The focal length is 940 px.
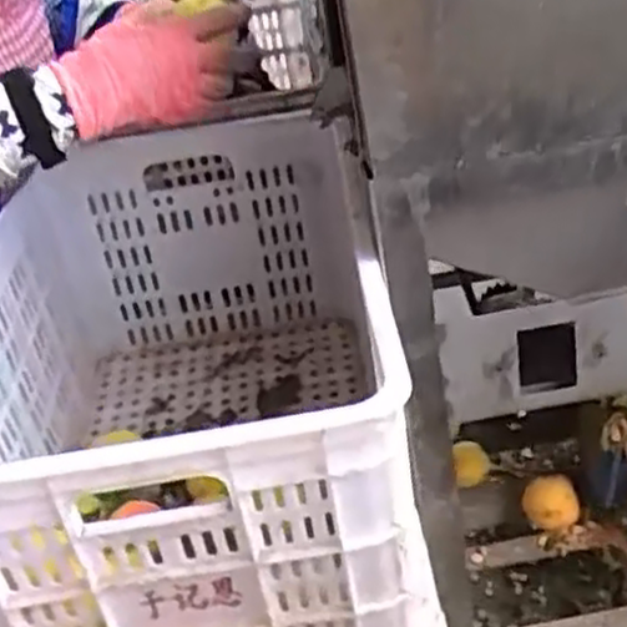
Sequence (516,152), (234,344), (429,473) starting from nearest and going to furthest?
(516,152) < (429,473) < (234,344)

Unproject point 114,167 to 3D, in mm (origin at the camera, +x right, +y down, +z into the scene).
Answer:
(-217, -160, 1038)

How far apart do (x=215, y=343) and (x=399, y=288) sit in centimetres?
43.0

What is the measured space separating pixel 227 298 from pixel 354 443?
0.54 metres

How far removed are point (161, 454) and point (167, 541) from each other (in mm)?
99

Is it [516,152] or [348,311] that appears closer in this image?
[516,152]

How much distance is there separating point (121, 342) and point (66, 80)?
1.475ft

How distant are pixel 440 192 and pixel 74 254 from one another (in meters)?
0.50

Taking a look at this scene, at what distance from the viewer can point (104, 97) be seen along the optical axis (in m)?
0.76

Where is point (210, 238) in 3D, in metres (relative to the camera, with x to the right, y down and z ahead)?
(-0.120, -0.088, 1.103)

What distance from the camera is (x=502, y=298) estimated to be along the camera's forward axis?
0.86 metres

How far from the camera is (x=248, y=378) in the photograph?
3.630 feet

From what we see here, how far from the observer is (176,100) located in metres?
0.78

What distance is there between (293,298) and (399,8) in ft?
1.77

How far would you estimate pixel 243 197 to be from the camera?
1.07 metres

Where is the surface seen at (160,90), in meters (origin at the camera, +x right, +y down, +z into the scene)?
(-0.125, -0.183, 0.771)

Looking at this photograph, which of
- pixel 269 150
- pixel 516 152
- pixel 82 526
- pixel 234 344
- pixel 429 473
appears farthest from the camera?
pixel 234 344

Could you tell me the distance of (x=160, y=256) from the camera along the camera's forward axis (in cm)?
110.6

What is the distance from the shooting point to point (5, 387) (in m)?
0.88

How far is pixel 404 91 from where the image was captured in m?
0.65

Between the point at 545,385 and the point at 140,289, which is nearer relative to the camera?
the point at 545,385

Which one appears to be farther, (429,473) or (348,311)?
(348,311)

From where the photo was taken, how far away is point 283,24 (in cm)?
146.6
